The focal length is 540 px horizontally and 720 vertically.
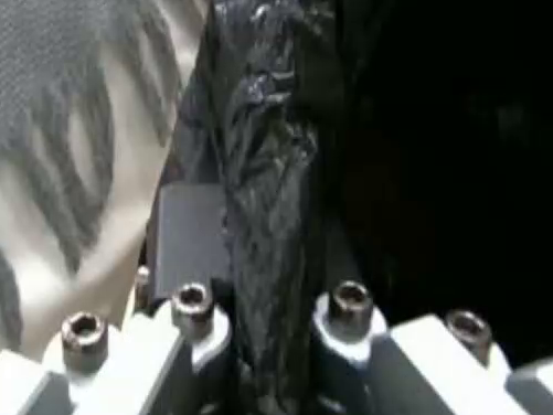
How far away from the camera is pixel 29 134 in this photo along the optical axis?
369 millimetres

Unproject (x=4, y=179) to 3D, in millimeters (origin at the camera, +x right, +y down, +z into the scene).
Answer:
(-188, -14, 349)

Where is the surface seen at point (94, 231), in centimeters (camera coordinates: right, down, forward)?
(-13.8, 1.4, 39.5)

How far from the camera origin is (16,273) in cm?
33.9

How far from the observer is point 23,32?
0.38m

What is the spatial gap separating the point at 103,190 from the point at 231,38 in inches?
12.54

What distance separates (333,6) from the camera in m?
0.12

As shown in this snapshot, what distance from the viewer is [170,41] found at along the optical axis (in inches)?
19.20

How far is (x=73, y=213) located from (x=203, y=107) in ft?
0.95

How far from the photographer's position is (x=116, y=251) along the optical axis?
0.41m

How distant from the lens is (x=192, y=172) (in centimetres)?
12.6

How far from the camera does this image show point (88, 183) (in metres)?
0.40
